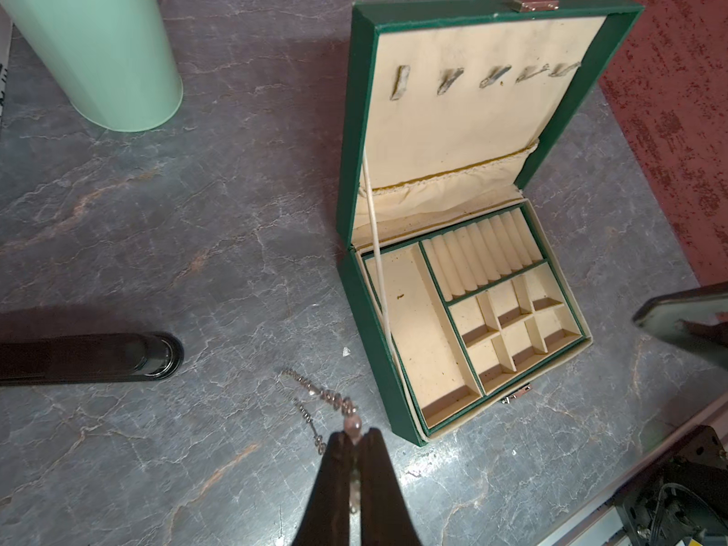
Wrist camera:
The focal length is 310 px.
Prompt: Work out which of the spot at pixel (298, 280) and the spot at pixel (594, 109) is closer to the camera.
Response: Should be the spot at pixel (298, 280).

Prompt: Need the farther of the spot at pixel (149, 137) and the spot at pixel (58, 509) from the camera.
Response: It would be the spot at pixel (149, 137).

Prompt: Need depth of the jewelry box near (370, 331) from the camera. (in mm) Roughly is fine.
Response: Close to 299 mm.

Prompt: Would you say the spot at pixel (441, 500) lies more than 500 mm from where the camera is? (Y/N)
Response: N

Prompt: Which of the spot at pixel (238, 416) and the spot at pixel (610, 486) is at the front, depth-wise?
Response: That would be the spot at pixel (238, 416).

Prompt: What is the true 3D distance from the jewelry box near (370, 331) to the spot at pixel (441, 500)? (in mm) Roughly is fine.
Response: Just about 175 mm.

Prompt: I'd like to know the distance between the spot at pixel (298, 280) and the spot at pixel (149, 137). (in mm) Roughly is fine.
Response: Around 207 mm.

